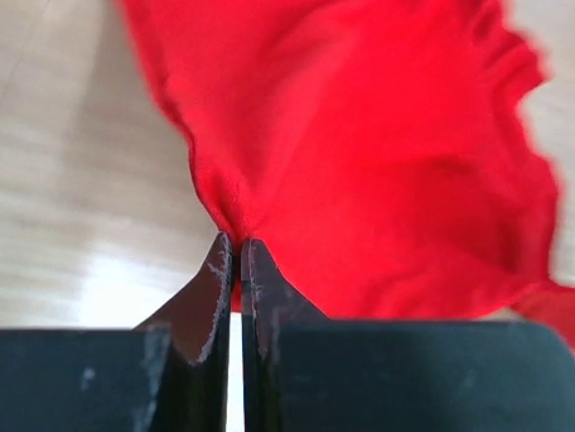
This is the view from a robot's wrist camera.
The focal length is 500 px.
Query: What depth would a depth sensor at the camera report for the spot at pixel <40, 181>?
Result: ~35.6 centimetres.
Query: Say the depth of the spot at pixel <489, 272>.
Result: ~49.6 centimetres.
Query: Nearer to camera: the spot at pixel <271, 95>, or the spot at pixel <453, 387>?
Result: The spot at pixel <453, 387>.
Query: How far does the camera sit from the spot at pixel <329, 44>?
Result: ~43.6 centimetres.
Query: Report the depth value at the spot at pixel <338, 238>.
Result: ~44.4 centimetres.
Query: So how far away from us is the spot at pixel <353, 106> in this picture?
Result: ~45.7 centimetres.
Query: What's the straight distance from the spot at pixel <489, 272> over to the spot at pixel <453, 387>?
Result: ~50.0 centimetres.
